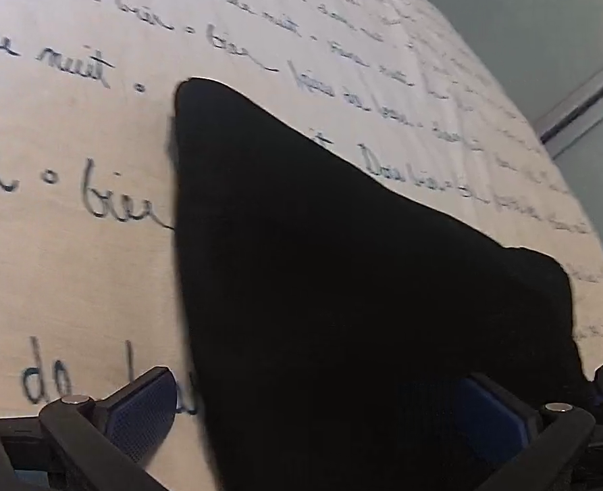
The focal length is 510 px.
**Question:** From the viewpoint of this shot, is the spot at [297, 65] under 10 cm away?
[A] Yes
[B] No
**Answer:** [B]

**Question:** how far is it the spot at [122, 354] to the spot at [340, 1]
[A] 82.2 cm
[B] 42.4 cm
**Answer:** [B]

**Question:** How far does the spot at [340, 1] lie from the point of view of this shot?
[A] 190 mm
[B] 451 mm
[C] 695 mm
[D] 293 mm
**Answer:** [B]

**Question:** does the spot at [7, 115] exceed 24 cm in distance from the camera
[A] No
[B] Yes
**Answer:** [A]

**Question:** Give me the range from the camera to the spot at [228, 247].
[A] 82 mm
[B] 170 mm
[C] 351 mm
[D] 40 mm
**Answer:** [B]

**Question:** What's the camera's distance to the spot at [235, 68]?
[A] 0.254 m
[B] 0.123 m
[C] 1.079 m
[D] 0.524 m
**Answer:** [A]

